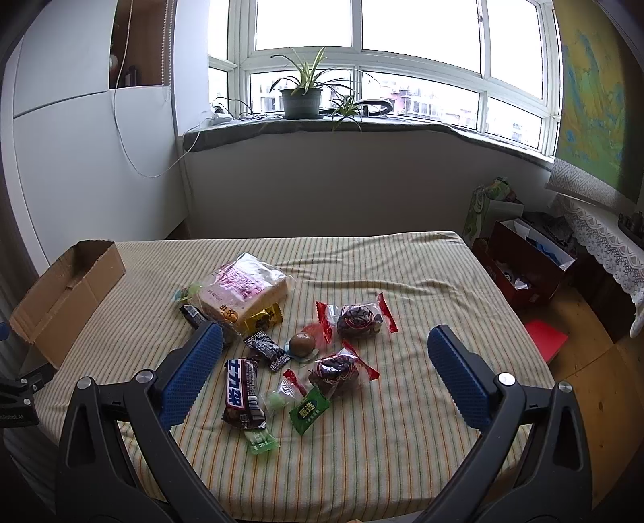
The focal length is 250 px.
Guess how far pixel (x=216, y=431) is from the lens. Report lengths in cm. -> about 16.9 cm
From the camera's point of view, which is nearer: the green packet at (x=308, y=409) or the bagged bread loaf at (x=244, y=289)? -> the green packet
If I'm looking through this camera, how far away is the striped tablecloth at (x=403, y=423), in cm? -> about 18.0 cm
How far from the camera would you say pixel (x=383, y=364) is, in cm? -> about 23.7 cm
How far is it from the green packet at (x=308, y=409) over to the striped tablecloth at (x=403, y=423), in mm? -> about 89 mm
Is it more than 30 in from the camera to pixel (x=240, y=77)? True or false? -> true
